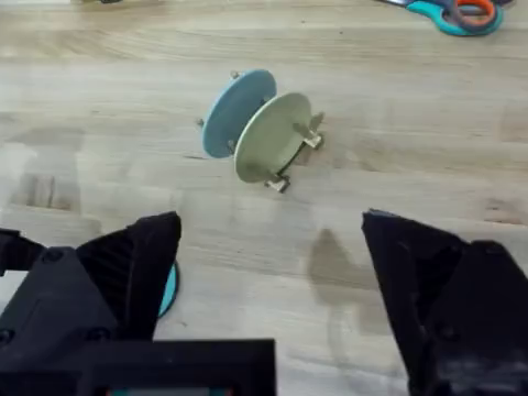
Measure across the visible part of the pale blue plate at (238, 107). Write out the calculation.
Actual size: about 10.5 cm
Opposite edges: (205, 150), (263, 70)
Size in the image = sqrt((263 - 205)^2 + (150 - 70)^2) = 99 px
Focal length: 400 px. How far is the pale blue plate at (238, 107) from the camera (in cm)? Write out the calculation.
Distance from the camera = focal length * actual size / size in the image = 400 * 10.5 / 99 = 42.4 cm
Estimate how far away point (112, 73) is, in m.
0.586
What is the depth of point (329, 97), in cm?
50.3
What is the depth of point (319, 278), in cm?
47.0
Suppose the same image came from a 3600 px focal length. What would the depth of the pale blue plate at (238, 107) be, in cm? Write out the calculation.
Distance from the camera = focal length * actual size / size in the image = 3600 * 10.5 / 99 = 381.8 cm
